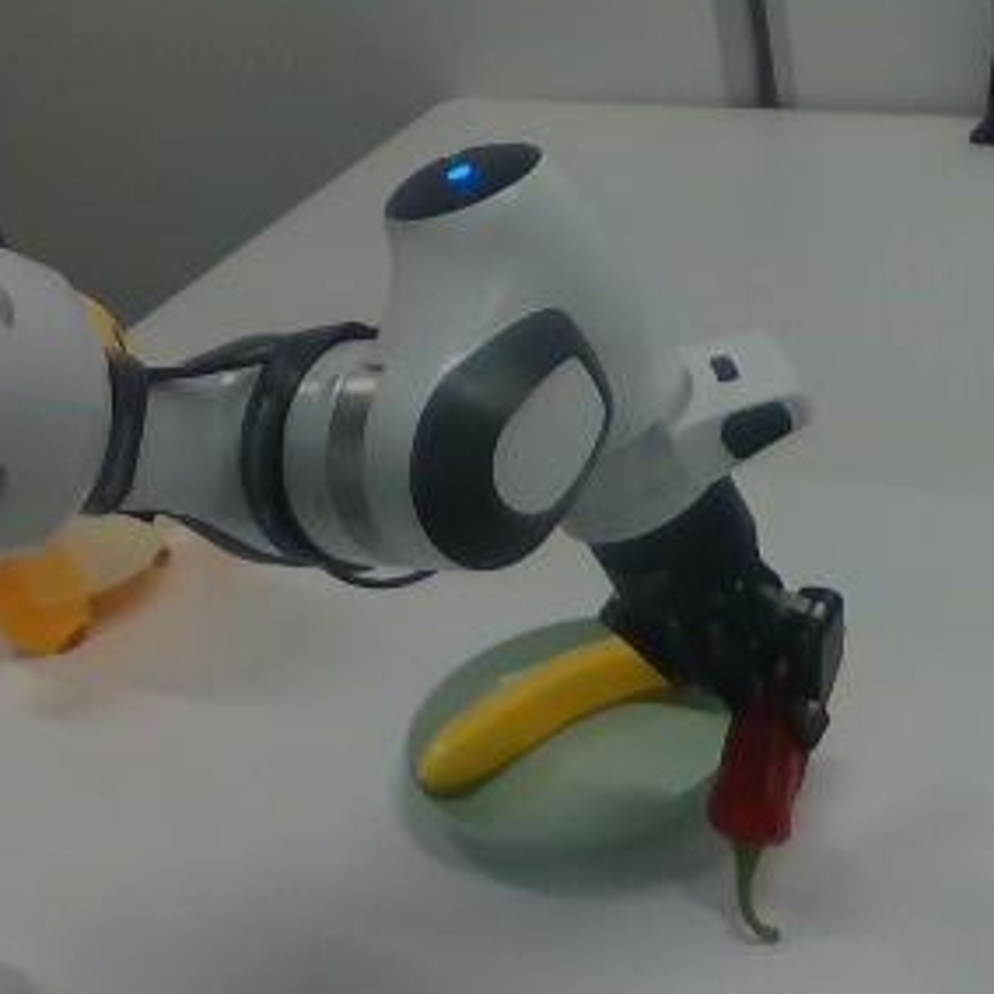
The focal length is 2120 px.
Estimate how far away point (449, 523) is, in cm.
83.0
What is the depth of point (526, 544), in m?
0.858
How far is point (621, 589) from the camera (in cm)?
99.2
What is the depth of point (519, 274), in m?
0.855
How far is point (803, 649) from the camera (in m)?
1.004
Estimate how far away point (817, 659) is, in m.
1.006
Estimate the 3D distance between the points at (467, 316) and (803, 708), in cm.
30.7
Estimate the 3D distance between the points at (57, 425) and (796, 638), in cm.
42.6
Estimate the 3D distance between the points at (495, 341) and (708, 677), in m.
0.277
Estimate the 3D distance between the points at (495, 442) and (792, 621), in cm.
23.0
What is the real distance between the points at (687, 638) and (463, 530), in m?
0.223
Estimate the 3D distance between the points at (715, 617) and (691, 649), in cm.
3.6
